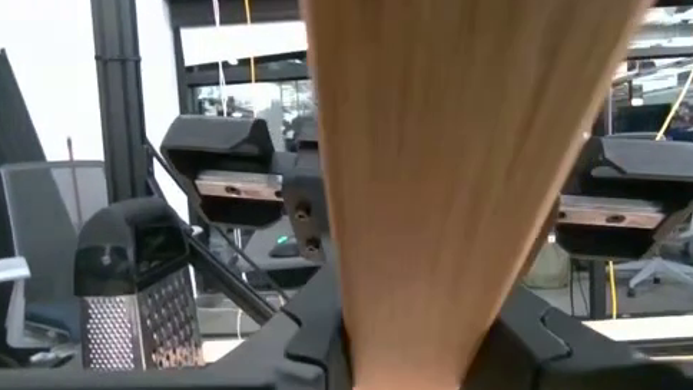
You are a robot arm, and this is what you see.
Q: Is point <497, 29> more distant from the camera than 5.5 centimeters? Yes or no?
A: no
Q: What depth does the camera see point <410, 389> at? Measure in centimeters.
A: 8.9 centimeters
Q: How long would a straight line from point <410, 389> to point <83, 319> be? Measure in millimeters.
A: 398 millimeters
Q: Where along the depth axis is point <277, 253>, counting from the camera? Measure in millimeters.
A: 1001 millimeters
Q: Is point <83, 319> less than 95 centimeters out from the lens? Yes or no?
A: yes
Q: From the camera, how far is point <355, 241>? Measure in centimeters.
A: 6.2 centimeters
